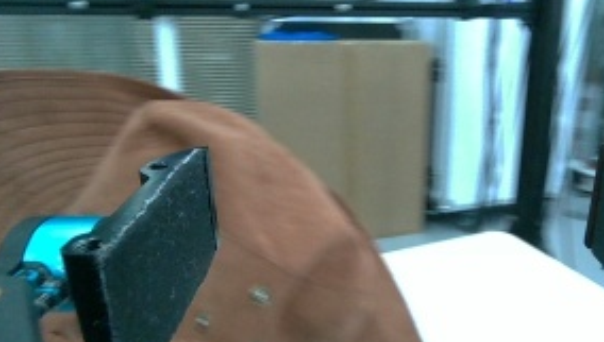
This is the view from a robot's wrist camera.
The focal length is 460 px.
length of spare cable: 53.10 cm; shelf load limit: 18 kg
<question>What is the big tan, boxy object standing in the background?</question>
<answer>A cardboard box</answer>
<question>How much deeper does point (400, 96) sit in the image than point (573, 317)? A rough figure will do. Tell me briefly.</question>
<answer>Just about 1446 mm.</answer>
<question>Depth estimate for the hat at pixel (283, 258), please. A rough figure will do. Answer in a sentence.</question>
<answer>I'd estimate 207 mm.</answer>
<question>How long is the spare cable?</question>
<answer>53.10 cm</answer>
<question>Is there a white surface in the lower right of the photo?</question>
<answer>Yes, a bright white surface shows there.</answer>
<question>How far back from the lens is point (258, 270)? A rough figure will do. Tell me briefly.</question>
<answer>About 202 mm from the camera.</answer>
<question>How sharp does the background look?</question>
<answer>The background looks soft and blurry.</answer>
